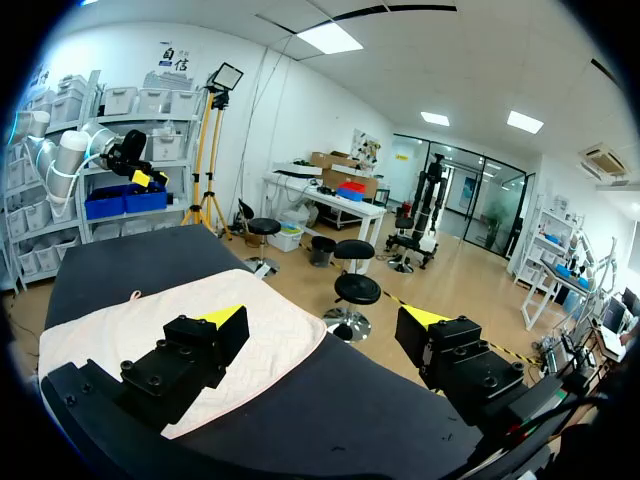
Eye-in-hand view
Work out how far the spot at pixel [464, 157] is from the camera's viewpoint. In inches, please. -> About 152.6 inches.
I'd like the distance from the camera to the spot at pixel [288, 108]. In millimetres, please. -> 2521 millimetres.
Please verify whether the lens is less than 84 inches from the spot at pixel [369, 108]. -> no
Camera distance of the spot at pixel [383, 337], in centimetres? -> I'd say 136.3 centimetres.
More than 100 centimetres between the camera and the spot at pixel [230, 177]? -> yes
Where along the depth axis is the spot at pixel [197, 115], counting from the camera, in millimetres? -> Estimated at 1569 millimetres.
